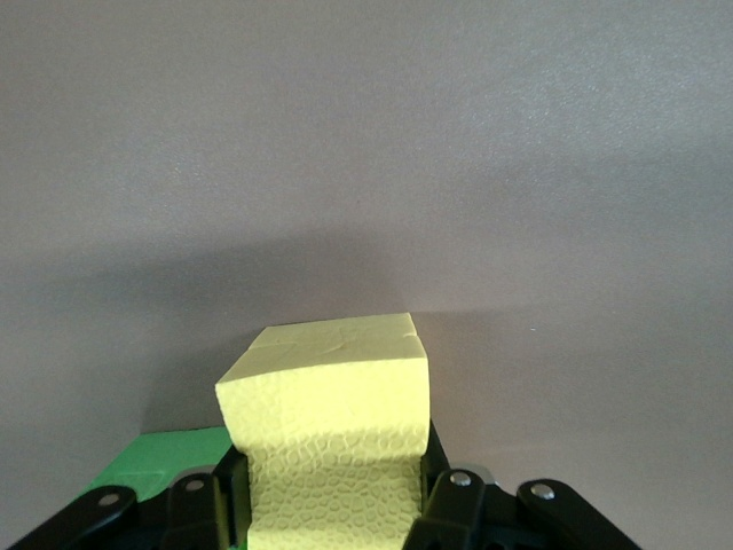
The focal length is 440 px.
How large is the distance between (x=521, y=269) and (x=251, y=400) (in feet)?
0.369

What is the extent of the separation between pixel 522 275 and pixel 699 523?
0.137 m

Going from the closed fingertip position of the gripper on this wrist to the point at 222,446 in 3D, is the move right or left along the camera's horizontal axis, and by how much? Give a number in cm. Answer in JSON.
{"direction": "left", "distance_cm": 4.9}

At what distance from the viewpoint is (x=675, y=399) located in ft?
0.595

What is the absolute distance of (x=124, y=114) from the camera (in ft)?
0.563

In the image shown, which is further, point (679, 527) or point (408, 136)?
point (679, 527)

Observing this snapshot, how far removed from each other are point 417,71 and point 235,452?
0.144 metres

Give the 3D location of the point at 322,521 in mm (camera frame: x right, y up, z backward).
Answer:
(-13, -69, -125)

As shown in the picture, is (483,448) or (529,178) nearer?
(529,178)

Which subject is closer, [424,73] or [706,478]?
[424,73]

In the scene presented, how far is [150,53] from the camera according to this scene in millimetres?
167

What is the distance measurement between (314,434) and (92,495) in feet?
0.180

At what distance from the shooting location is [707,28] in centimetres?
15.4

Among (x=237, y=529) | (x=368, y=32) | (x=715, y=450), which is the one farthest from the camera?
(x=715, y=450)

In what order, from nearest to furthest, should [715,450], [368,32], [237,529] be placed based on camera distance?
1. [237,529]
2. [368,32]
3. [715,450]

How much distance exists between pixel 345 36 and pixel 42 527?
169 mm

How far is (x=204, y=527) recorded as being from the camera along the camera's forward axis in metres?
0.089

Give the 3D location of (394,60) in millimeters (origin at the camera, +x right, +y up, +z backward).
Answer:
(9, 80, -162)

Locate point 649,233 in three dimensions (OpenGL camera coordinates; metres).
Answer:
(0.108, 0.017, -0.169)

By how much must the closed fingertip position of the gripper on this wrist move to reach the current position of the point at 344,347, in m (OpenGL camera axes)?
(0.003, 0.038, 0.027)

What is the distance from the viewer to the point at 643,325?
0.176 meters

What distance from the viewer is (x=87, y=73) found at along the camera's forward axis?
16.9 cm

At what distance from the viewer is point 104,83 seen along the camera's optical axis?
6.68 inches

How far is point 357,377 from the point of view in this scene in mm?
122

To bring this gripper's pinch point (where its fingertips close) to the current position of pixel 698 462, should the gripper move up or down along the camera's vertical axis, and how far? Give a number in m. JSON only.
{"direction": "down", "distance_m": 0.019}

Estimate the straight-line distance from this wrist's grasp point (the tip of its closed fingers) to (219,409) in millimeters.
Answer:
63

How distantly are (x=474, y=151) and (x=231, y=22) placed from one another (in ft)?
0.335
